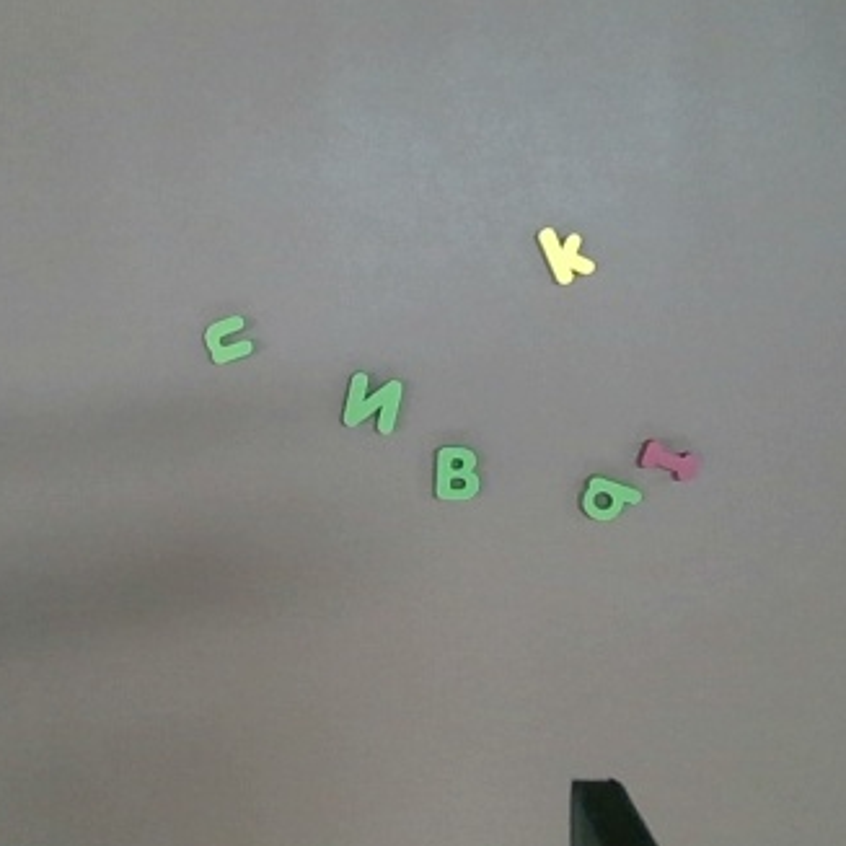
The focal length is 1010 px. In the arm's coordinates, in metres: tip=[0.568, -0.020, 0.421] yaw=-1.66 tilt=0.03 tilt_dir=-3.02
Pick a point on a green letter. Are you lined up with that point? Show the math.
Green letter: at (366, 404)
Where the gripper would land: (314, 432)
Error right in the image: about 0.031 m
Error up in the image: about 0.017 m
Image right, in the arm's axes = (cos(yaw), sin(yaw)) = (cos(-1.66), sin(-1.66)) = (-0.089, -0.996)
Image up, in the arm's axes = (-sin(yaw), cos(yaw)) = (0.996, -0.089)
Move = error right * image right + error up * image up = 0.031 * (-0.089, -0.996) + 0.017 * (0.996, -0.089) = (0.014, -0.032) m
New position = tip + move = (0.568, -0.020) + (0.014, -0.032) = (0.582, -0.052) m
Distance to move = sqrt(0.014^2 + (-0.032)^2) = 0.035 m
Lined up (within 0.02 m)? 0.035 >= 0.02, so no
